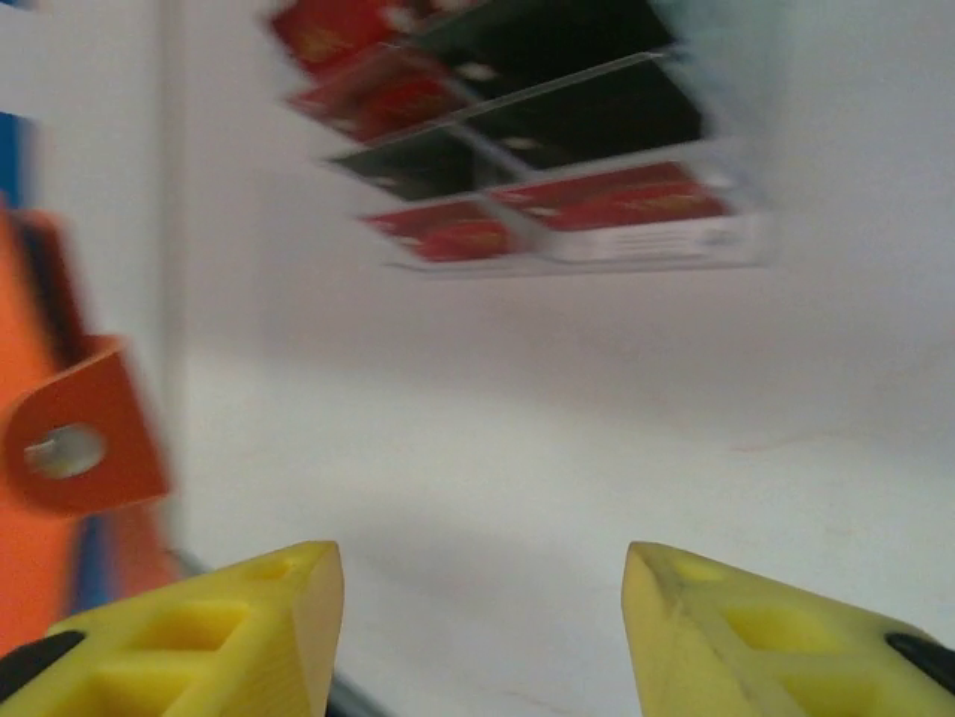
Does moving the cards at (599,202) leftward, as the camera sees it, eat into the gap between it and the shiny metal snap at (66,447)?
Answer:
Yes.
If a scanner read the photo column by column starting from the left, which would it reach first: the shiny metal snap at (66,447) or the cards at (599,202)?
Answer:
The shiny metal snap.
With y pointing up, when moving the mouse from the cards at (599,202) to the shiny metal snap at (66,447), is the vertical offset positive or negative?
Answer:
Negative.
